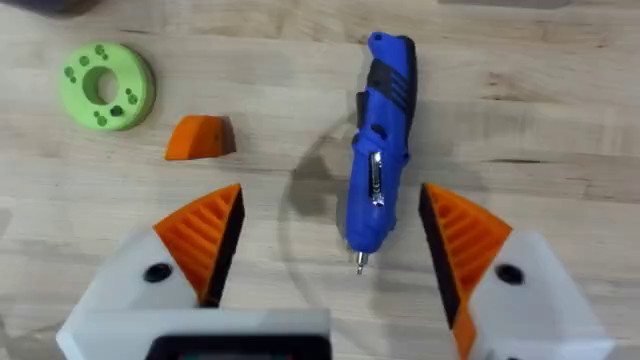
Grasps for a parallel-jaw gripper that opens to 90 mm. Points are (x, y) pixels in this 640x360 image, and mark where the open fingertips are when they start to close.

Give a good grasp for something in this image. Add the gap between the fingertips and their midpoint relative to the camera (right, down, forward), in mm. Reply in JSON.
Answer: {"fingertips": [[153, 144], [229, 134]], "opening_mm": 69, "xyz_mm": [-116, -30, 319]}

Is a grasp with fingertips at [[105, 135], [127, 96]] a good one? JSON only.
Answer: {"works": false, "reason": "finger_hits_object"}

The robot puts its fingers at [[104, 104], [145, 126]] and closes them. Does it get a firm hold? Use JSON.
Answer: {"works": false, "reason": "finger_hits_object"}

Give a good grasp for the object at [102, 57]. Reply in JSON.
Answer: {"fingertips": [[113, 93], [119, 138]]}

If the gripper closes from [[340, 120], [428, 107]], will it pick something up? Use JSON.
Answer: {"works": true}

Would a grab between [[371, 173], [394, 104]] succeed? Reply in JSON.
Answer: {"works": false, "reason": "too_narrow"}

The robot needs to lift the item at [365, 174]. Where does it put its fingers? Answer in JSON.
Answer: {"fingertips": [[340, 142], [420, 149]]}

